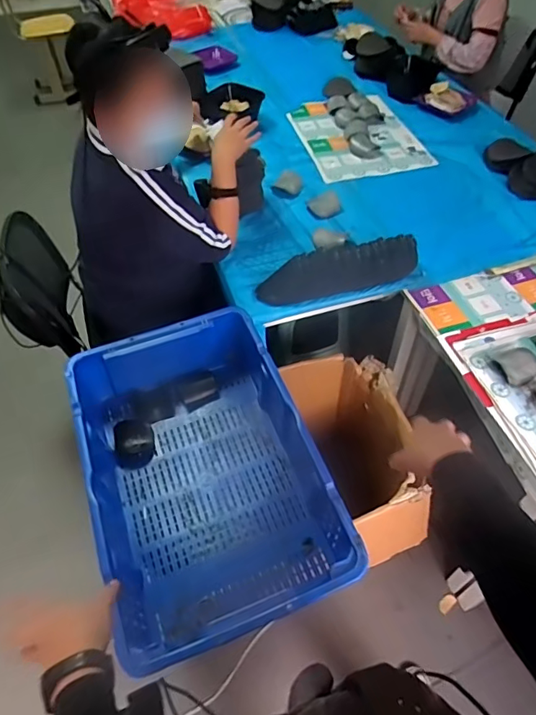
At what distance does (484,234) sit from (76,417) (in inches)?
48.56

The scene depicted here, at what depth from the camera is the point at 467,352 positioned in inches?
44.65

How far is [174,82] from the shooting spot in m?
1.084

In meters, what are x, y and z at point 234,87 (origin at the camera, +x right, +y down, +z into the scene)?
(-0.134, -1.071, 1.964)

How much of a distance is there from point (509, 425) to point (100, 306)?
3.778ft

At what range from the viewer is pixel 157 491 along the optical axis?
3.595 feet

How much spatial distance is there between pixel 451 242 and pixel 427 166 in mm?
477

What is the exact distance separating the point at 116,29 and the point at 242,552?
1.102 meters

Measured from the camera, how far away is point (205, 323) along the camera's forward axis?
1.190m

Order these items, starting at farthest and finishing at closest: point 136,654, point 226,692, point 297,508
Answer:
point 226,692, point 297,508, point 136,654

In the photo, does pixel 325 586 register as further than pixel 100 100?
No

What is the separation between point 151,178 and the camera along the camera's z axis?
1180 millimetres

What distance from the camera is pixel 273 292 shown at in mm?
1235

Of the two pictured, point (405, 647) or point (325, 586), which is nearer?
point (325, 586)

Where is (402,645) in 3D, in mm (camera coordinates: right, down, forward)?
(395, 846, 1457)

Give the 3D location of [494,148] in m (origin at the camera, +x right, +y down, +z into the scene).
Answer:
(0.818, -0.753, 1.787)

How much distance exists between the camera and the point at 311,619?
1.452 metres

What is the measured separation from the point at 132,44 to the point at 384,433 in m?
1.069

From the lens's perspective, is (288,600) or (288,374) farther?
(288,374)

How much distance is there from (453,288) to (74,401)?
0.961 metres

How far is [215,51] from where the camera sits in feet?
7.957

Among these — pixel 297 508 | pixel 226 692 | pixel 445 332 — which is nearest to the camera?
pixel 297 508

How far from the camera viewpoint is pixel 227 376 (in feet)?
4.074
